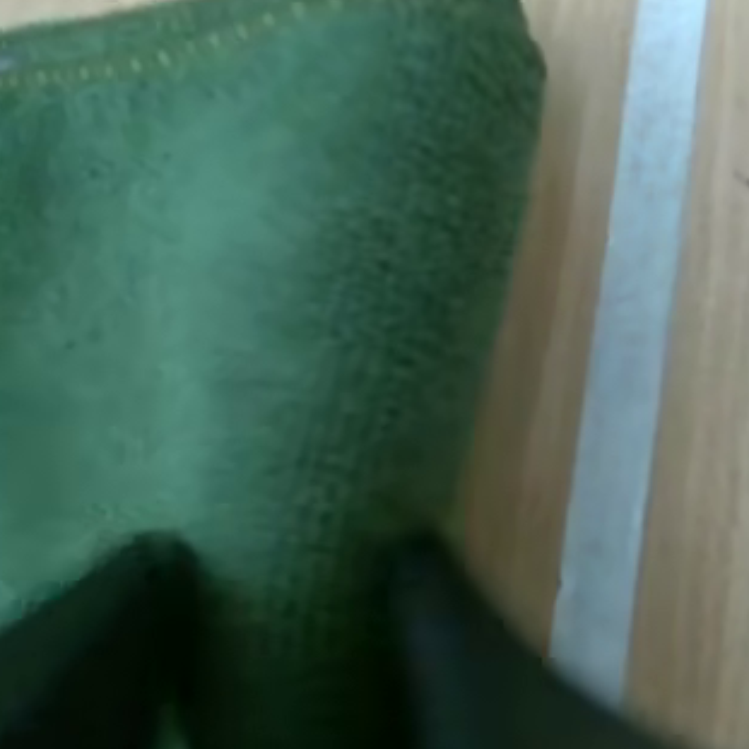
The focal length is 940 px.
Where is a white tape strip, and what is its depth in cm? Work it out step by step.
Pixel: (605, 528)
Opposite edges: (611, 210), (683, 219)
Size in the image = sqrt((683 - 611)^2 + (219 - 210)^2) = 73 px
Physical size: about 1.2 cm
Distance = focal length * physical size / size in the image = 940 * 1.2 / 73 = 15.5 cm
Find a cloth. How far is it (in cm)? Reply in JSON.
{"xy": [32, 297], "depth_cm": 14.6}
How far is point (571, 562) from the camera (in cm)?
14.8
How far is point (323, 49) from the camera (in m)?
0.122
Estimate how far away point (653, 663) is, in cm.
14.1
